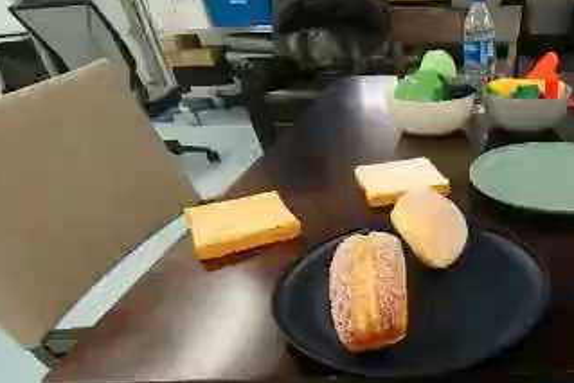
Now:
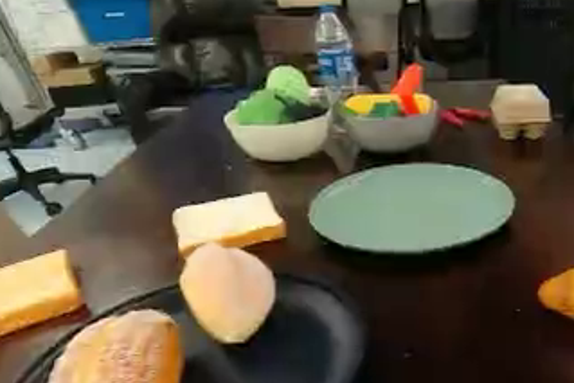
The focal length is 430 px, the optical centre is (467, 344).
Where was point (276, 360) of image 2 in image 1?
[470, 285]
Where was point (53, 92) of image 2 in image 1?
[177, 71]
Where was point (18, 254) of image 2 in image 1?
[233, 191]
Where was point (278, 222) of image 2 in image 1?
[444, 182]
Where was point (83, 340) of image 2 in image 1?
[356, 243]
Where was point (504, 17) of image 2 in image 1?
out of view
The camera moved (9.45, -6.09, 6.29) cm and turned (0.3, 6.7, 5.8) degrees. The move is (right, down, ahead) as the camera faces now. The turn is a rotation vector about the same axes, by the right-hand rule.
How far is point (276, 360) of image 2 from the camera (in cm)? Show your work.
Same point in image 1: (470, 285)
Lens distortion: small
Corrected for the turn = (470, 285) rotated by (-0.3, -6.7, -5.8) degrees = (414, 289)
Parallax in x = 414 - 276 = 138 px
Pixels from centre = 414 - 467 = -53 px
Depth = (focal length × move right - pixels from centre × move ahead) / parallax = (430 × 9.45 - (-53) × 6.29) / 138 = (4063.5 - (-333.37)) / 138 = 4396.87 / 138 = 31.9 cm
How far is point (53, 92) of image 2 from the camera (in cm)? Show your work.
Same point in image 1: (177, 71)
Lens distortion: too large to triangulate
Depth by eye ≈ 296.5 cm
